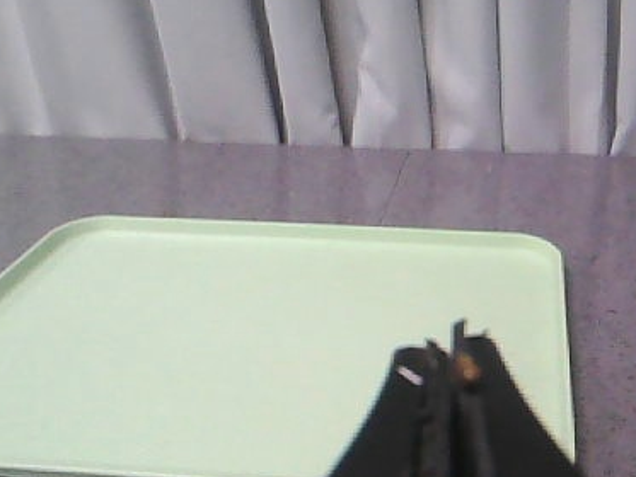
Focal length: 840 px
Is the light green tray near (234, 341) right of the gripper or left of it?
Pretty sure it's left.
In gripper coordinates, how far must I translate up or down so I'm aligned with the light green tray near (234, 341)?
Go 0.199 m down.
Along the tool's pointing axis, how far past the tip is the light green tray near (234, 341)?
0.342 m or so.
